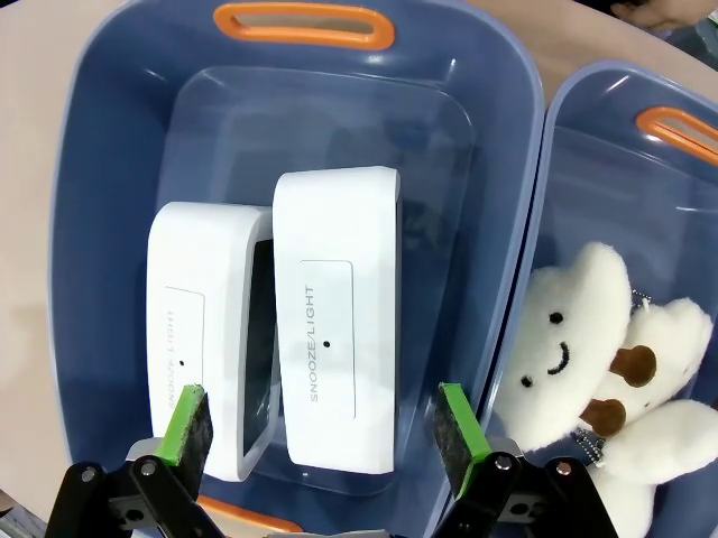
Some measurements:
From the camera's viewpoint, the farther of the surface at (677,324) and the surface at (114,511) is the surface at (677,324).
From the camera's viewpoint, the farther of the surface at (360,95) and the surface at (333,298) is the surface at (360,95).
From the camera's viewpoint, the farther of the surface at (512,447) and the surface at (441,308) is the surface at (441,308).
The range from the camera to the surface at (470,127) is 0.20 meters.
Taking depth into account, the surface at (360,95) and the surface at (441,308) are 0.13 meters apart.
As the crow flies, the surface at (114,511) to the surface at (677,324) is 0.24 meters.
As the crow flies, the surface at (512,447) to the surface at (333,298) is 0.08 meters.
